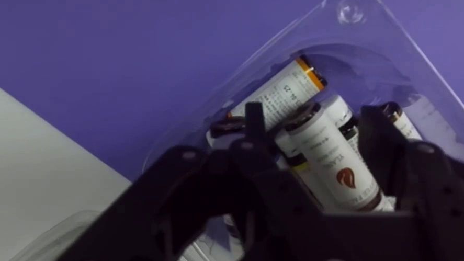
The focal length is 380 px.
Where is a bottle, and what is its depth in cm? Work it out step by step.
Pixel: (319, 141)
Opposite edges: (316, 173), (351, 147)
Size in pixels = √((351 − 316)² + (173 − 147)²) = 44 px
Physical size ≈ 2.2 cm
Distance from the camera = focal length × physical size / size in pixels = 380 × 2.2 / 44 = 19.0 cm
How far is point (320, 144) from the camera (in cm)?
19.4
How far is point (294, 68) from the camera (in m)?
0.21
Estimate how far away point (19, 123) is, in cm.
25.9
